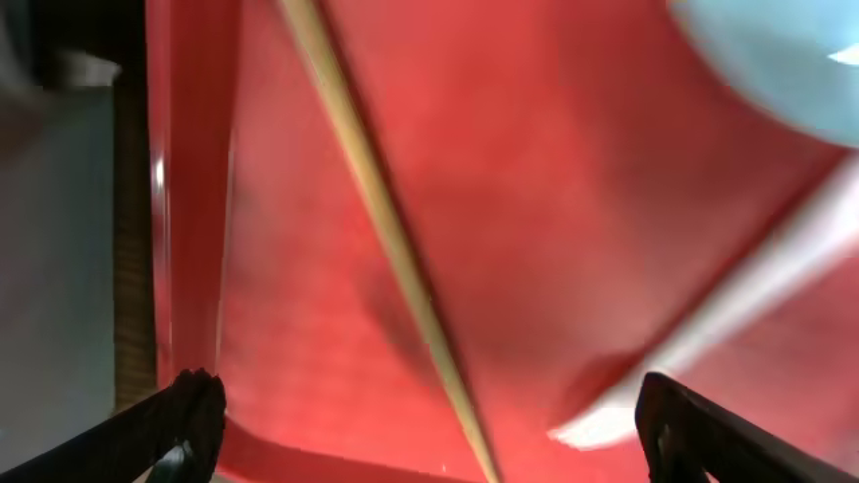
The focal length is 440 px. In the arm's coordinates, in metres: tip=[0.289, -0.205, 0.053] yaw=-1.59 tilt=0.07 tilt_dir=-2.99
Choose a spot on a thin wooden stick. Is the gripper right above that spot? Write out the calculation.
Thin wooden stick: at (389, 242)
Going straight down, the gripper lands at: (426, 256)
Gap right in the image ≈ -0.012 m
Gap up in the image ≈ 0.007 m
Image right, in the arm's axes = (cos(yaw), sin(yaw)) = (cos(-1.59), sin(-1.59)) = (-0.019, -1.000)
Image up, in the arm's axes = (-sin(yaw), cos(yaw)) = (1.000, -0.019)
Move = gap right × image right + gap up × image up = -0.012 × (-0.019, -1.000) + 0.007 × (1.000, -0.019) = (0.007, 0.012) m
Target = tip + move = (0.289, -0.205) + (0.007, 0.012) = (0.296, -0.193) m
Length of the move = √(0.007² + 0.012²) = 0.014 m
Lined up (within 0.02 m)? 0.014 < 0.02, so yes
